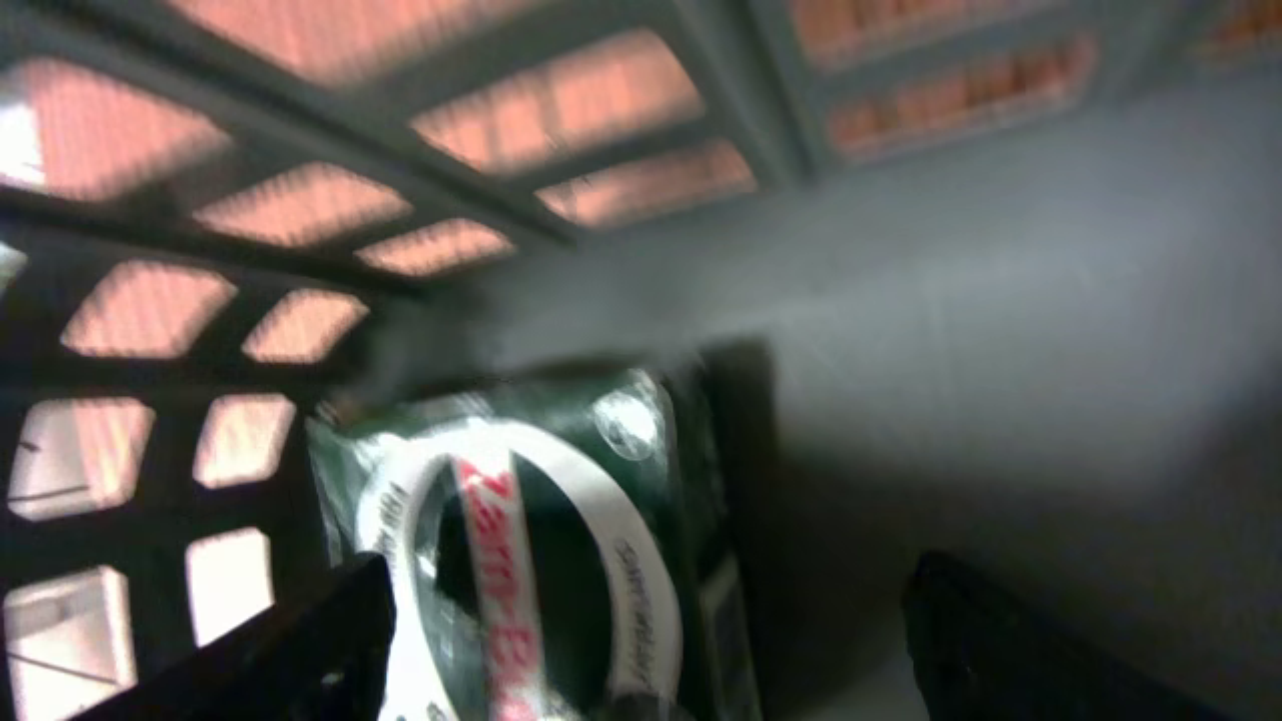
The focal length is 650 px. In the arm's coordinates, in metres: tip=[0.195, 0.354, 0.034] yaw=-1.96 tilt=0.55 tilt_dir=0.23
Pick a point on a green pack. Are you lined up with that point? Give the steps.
Green pack: at (527, 489)
Spot straight below the gripper: (639, 592)
Offset right in the picture ≈ -0.015 m
Offset up in the picture ≈ 0.015 m
Picture right, in the arm's axes = (cos(yaw), sin(yaw)) = (cos(-1.96), sin(-1.96)) = (-0.379, -0.925)
Picture up, in the arm's axes = (-sin(yaw), cos(yaw)) = (0.925, -0.379)
Move = offset right · picture right + offset up · picture up = -0.015 · (-0.379, -0.925) + 0.015 · (0.925, -0.379) = (0.020, 0.008) m
Goal = tip + move = (0.195, 0.354) + (0.020, 0.008) = (0.215, 0.362) m
Length of the move = √(0.020² + 0.008²) = 0.022 m
Lined up (within 0.02 m)? 0.022 ≥ 0.02, so no
